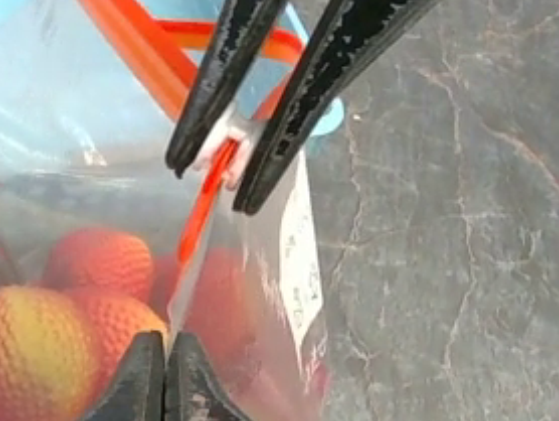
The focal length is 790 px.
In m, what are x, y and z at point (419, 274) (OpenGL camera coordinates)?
(0.078, -0.037, -0.459)

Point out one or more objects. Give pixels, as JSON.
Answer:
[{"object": "food", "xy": [21, 359]}]

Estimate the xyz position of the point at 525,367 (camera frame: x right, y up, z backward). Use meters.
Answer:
(0.131, -0.085, -0.438)

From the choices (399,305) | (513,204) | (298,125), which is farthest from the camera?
(513,204)

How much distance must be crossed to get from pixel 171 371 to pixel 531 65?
1.732ft

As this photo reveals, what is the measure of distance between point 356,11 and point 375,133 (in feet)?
1.30

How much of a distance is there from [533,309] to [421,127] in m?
0.14

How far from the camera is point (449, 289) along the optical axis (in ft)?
1.50

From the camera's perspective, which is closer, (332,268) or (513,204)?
(332,268)

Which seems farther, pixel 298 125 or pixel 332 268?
pixel 332 268

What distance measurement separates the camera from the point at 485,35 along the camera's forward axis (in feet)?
1.98

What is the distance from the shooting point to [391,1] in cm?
12.3

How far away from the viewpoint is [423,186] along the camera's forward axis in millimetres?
500

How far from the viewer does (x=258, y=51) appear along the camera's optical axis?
0.14m

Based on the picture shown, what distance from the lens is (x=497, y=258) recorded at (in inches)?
18.86

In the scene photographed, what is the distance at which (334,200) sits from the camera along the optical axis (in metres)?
0.48

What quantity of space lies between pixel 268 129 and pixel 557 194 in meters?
0.42

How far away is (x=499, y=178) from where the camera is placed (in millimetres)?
519
